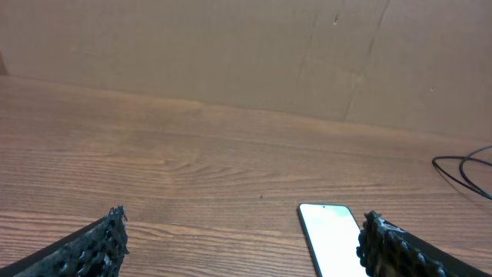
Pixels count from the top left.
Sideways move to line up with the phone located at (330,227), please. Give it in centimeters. Right by 10.7 centimeters.
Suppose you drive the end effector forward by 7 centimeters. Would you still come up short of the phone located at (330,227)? Yes.
